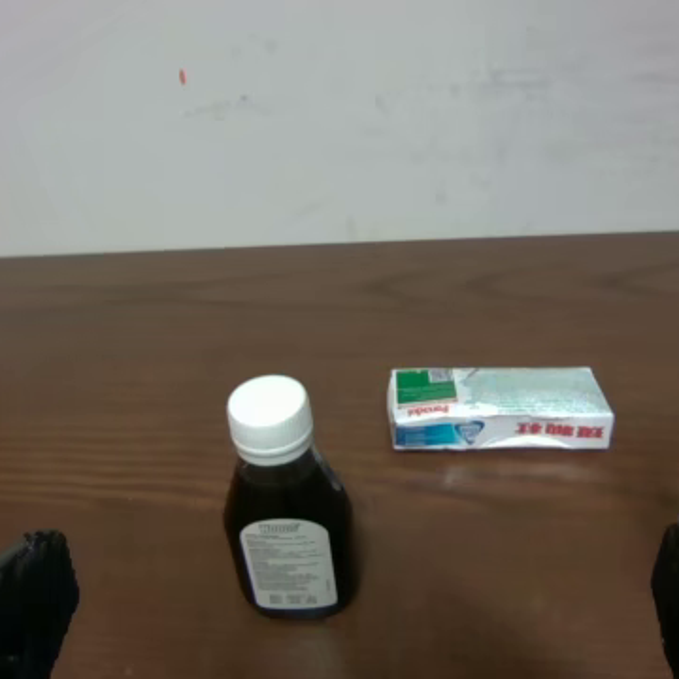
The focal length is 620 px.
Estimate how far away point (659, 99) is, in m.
0.514
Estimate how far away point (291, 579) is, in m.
0.253
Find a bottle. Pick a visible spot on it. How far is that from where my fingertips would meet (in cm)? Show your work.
Where the fingertips would meet: at (343, 557), depth: about 9.5 cm
Bottle: at (289, 515), depth: about 23.3 cm
Forward = object depth - fingertip depth = 23.3 - 9.5 = 13.8 cm
Right of the fingertips: about -2.2 cm
Down from the fingertips: about 3.3 cm
Distance = sqrt(forward^2 + right^2 + down^2) = sqrt(13.8^2 + (-2.2)^2 + 3.3^2) = 14.4 cm
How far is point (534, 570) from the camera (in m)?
0.281
